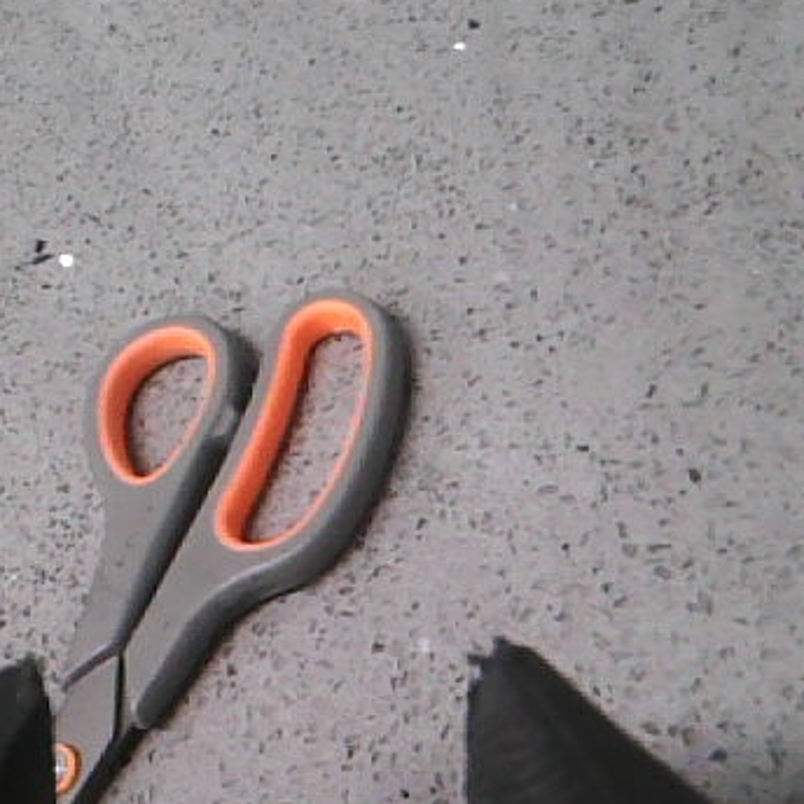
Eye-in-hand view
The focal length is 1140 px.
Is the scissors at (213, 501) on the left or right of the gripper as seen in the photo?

Left

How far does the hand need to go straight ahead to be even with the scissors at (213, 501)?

12.3 cm

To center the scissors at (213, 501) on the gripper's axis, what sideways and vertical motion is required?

Left: 1.0 cm / down: 2.9 cm

